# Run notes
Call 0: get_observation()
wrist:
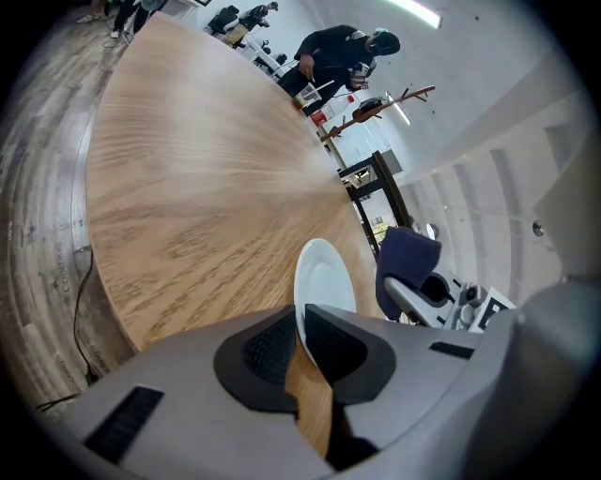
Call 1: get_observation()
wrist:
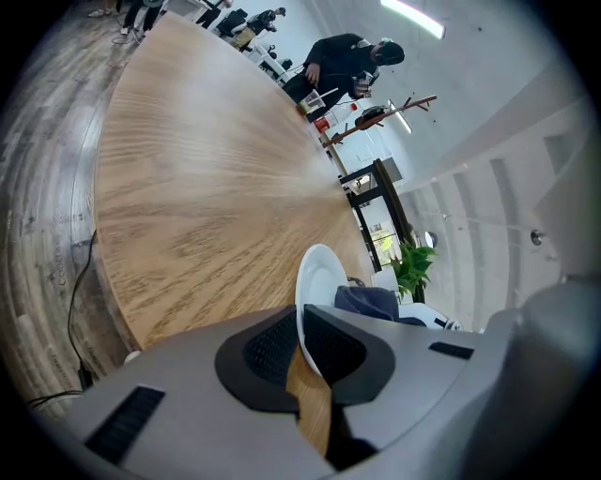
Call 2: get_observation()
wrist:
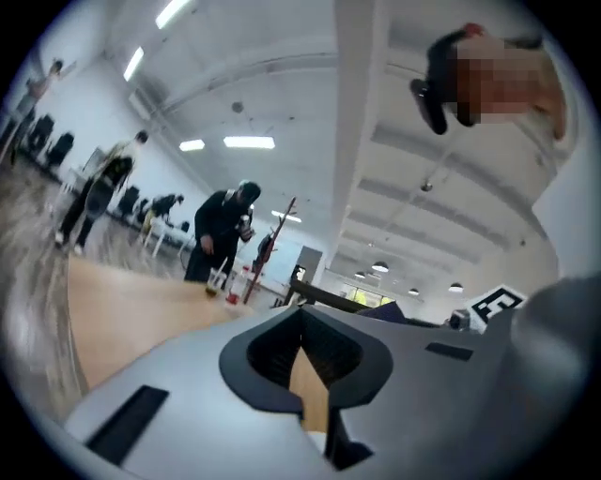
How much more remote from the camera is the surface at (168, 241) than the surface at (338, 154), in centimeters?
279
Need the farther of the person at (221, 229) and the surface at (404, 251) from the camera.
surface at (404, 251)
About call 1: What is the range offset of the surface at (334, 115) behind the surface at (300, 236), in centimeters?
29
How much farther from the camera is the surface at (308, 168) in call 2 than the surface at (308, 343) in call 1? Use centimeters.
345
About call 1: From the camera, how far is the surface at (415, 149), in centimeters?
323
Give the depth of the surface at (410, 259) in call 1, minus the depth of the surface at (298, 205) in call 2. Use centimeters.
-509
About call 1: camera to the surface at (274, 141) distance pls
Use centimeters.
20
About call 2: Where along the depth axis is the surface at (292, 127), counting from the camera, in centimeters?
258
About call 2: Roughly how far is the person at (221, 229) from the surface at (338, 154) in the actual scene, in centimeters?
128
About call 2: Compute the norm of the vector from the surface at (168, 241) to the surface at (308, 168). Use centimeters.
525
